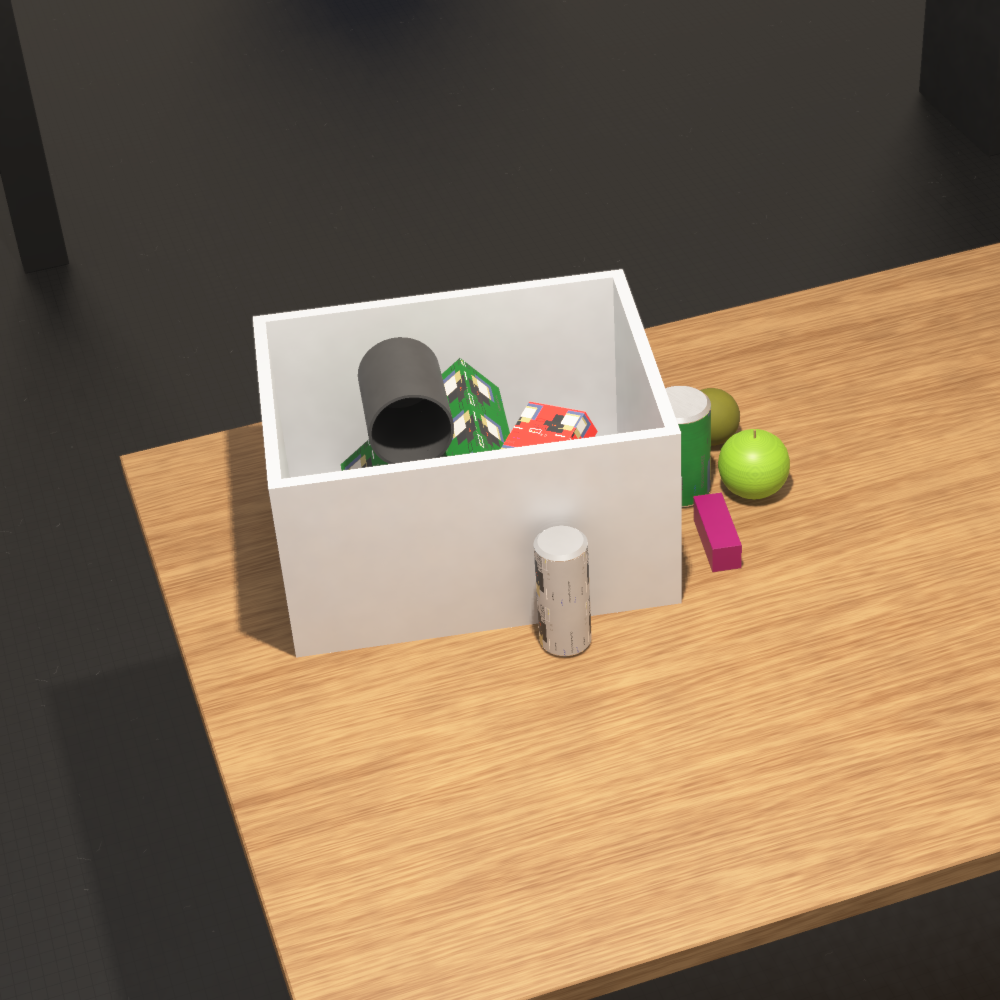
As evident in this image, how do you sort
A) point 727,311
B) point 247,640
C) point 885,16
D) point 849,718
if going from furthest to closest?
point 885,16, point 727,311, point 247,640, point 849,718

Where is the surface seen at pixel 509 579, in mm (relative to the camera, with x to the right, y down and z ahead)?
(10, 80, 2078)

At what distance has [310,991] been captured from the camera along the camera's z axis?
1.774m

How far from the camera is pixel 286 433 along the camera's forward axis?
89.83 inches

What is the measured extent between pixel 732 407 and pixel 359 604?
50.7 centimetres

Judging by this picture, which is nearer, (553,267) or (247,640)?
(247,640)

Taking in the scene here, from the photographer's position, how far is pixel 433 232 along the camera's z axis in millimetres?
3890

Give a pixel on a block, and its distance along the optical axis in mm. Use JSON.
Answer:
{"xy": [717, 532], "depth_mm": 2166}

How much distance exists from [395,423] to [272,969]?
32.11 inches

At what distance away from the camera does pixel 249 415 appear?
136.57 inches

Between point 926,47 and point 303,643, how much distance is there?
98.82 inches

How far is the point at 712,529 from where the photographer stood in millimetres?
2171

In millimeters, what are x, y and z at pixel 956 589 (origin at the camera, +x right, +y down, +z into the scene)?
(470, 92, 2124)

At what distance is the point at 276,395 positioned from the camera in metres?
2.226

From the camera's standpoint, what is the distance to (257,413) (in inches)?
136.69

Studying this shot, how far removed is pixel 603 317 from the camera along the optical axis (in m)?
2.246

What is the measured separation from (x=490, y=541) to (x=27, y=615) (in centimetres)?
127.9
